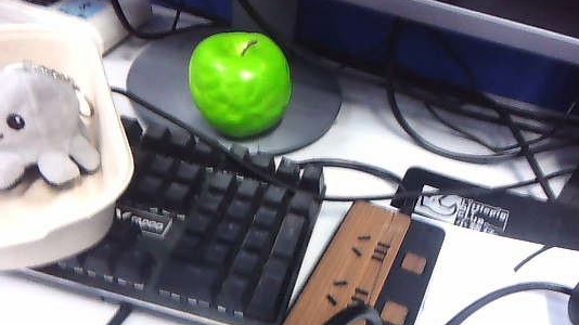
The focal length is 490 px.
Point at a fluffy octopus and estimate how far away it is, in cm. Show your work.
Position in the image: (30, 124)
Edge pixels: (28, 63), (37, 170)
Size in the image = sqrt((37 - 28)^2 + (170 - 63)^2) = 107 px
Real size: about 6.3 cm
Depth = focal length * real size / size in the image = 490 * 6.3 / 107 = 28.9 cm
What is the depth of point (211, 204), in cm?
32.6
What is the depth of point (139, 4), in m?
0.52
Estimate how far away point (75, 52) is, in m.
0.35
